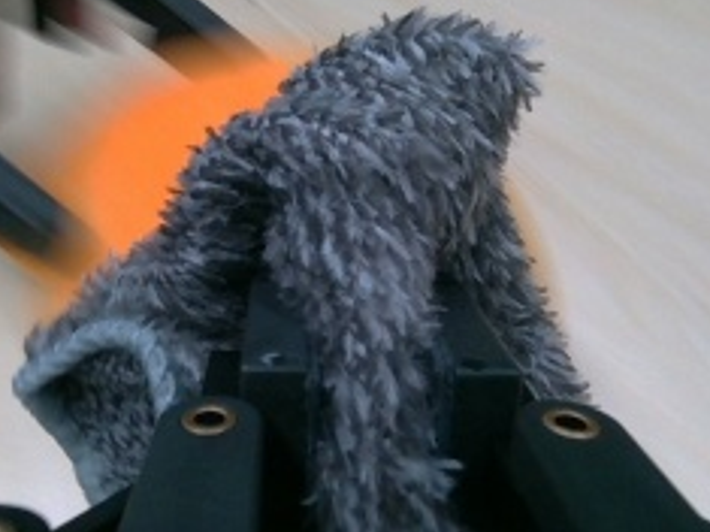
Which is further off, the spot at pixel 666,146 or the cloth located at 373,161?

The spot at pixel 666,146.

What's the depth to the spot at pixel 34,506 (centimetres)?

~18.7 cm.

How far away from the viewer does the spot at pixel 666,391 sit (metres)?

~0.210 m.

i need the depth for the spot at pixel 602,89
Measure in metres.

~0.313 m.

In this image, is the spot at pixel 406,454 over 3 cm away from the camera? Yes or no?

Yes.

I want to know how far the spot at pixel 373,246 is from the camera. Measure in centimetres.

~7.1 cm.

